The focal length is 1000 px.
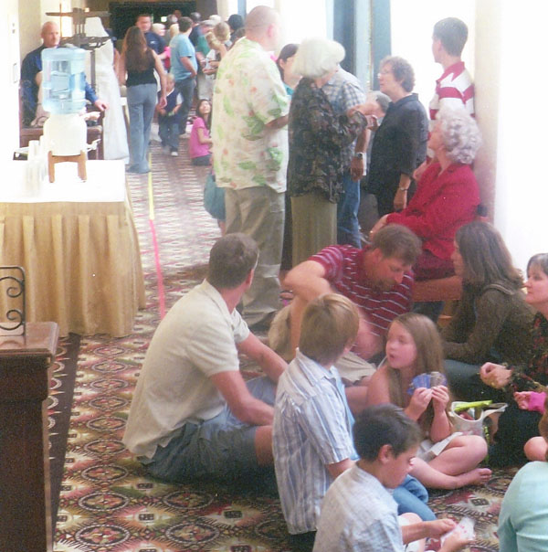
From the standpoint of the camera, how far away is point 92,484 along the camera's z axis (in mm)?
3658

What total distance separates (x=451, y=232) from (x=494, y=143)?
0.51 m

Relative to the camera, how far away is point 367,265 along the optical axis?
4129 mm

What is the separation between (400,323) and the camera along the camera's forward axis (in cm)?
363

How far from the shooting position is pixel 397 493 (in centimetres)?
318

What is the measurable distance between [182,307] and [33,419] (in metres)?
1.00

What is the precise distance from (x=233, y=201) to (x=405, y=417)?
3.15 metres

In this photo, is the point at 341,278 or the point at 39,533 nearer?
the point at 39,533

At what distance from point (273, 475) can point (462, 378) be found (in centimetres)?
101

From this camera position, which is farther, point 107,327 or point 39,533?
point 107,327

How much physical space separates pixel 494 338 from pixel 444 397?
65 cm

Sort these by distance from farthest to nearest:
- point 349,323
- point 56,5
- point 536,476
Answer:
point 56,5
point 349,323
point 536,476

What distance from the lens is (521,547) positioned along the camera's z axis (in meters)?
2.43

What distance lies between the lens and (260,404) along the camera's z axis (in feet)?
11.7

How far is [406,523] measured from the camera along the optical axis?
2932 millimetres

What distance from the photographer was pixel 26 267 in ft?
16.8

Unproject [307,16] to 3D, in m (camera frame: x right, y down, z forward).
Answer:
(0.31, -2.44, 9.38)

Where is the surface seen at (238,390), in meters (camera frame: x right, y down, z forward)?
(-0.12, 0.40, 3.49)

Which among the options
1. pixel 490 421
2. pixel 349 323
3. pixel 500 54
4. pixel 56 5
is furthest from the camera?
pixel 56 5

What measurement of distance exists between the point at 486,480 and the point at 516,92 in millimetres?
1957

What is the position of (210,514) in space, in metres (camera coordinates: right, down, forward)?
(-0.22, 0.82, 3.45)

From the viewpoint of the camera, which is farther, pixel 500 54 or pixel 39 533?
pixel 500 54

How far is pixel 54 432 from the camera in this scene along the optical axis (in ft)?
13.5
